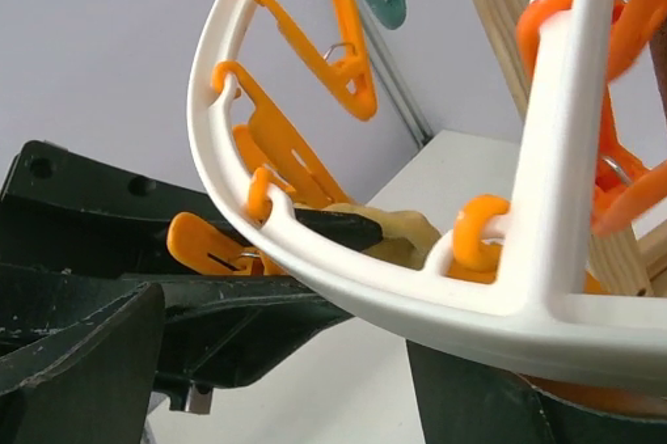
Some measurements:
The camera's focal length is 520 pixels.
1. Sideways adjustment for the orange clip @ [358, 108]? Tell me briefly.
Roughly 0.027 m to the right.
2. How far must the jaws travel forward to reach the level of the orange clip @ [358, 108]? Answer in a sentence.
I'd say 0.072 m.
